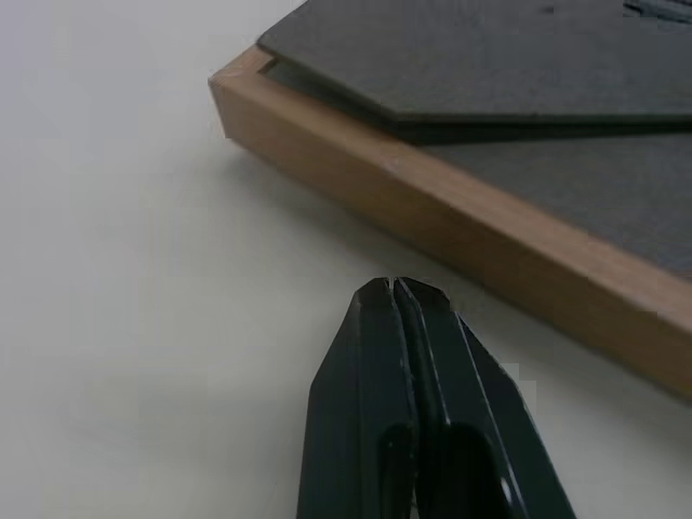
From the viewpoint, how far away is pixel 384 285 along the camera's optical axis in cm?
8.1

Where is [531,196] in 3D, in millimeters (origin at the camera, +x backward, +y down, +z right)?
(-87, -13, 38)

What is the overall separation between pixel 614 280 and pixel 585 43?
7.4cm

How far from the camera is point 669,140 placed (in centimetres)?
9.8

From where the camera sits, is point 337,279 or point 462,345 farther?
point 337,279

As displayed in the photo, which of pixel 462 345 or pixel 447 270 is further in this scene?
pixel 447 270

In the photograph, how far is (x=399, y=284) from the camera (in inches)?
3.20

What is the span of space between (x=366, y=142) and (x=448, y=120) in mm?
18

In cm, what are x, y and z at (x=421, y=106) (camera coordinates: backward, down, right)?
(-8.9, -3.2, 1.6)

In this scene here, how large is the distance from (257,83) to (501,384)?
8.4 cm

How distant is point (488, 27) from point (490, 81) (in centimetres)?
2.3

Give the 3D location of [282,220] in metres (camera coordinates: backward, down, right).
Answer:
(-0.114, -0.011, -0.017)

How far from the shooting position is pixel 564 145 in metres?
0.096

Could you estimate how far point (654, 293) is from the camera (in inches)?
2.95

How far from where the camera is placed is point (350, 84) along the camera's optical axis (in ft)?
0.300

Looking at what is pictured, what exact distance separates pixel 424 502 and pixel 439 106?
7.4cm

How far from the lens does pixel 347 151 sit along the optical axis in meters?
0.090

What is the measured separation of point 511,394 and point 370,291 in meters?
0.030

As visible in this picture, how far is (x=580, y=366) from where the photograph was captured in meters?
0.093

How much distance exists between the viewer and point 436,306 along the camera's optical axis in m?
0.073
